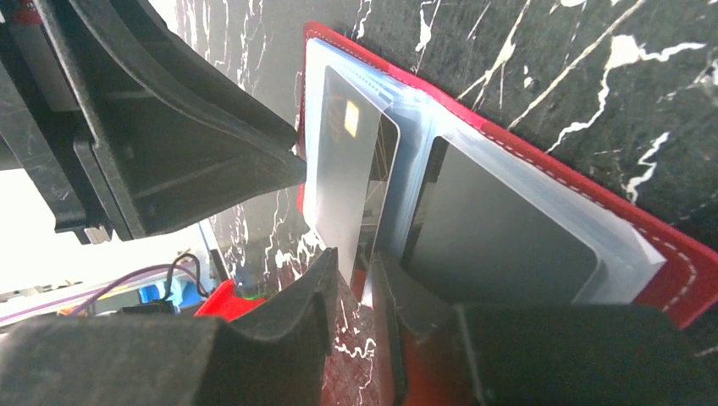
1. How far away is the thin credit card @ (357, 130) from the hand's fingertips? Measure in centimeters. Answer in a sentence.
The thin credit card @ (357, 130) lies roughly 4.9 centimetres from the fingertips.
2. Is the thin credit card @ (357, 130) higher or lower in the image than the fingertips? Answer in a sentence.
The thin credit card @ (357, 130) is higher in the image.
